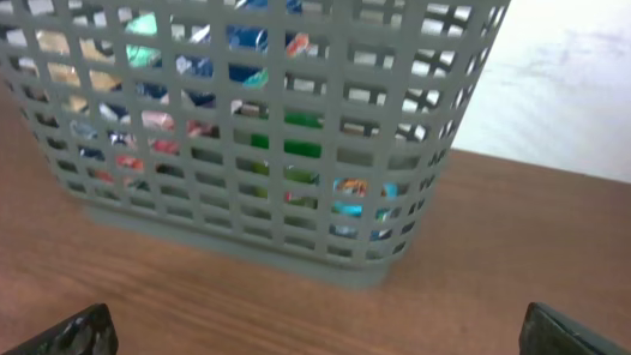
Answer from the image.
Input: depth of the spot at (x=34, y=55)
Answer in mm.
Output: 284 mm
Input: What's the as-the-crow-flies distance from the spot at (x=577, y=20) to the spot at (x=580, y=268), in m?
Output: 0.309 m
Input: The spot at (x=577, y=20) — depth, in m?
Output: 0.482 m
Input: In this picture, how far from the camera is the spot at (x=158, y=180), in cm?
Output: 32.5 cm
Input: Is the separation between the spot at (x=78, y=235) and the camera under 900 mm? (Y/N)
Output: Y
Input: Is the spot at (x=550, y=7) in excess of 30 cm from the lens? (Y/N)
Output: Y
